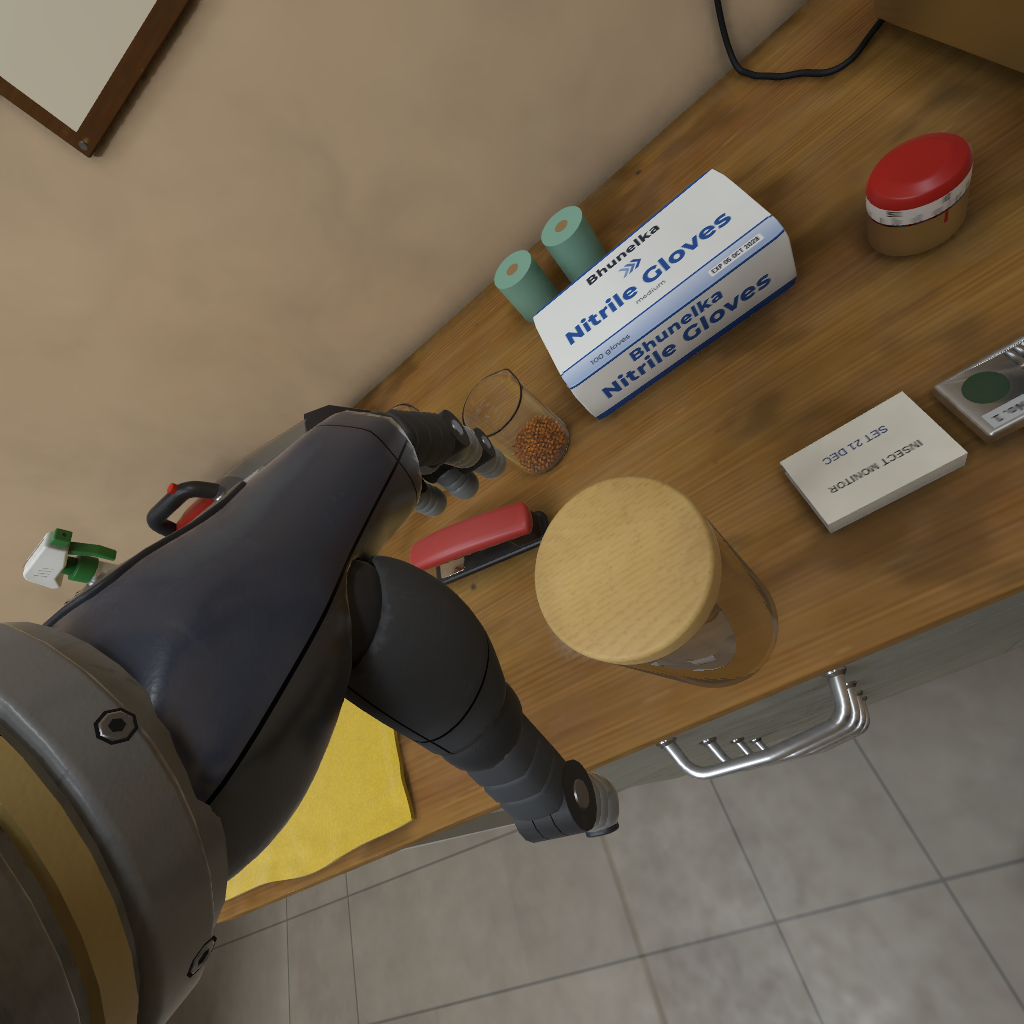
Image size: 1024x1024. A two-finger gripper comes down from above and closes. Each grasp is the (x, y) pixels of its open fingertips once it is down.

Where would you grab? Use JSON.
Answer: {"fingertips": [[850, 215], [990, 177]]}

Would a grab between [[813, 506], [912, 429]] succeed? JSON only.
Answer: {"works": false, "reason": "too_narrow"}

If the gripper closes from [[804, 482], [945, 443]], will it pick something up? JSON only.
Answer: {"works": false, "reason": "finger_hits_object"}

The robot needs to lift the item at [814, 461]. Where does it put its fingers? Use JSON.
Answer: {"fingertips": [[831, 426], [907, 511]]}

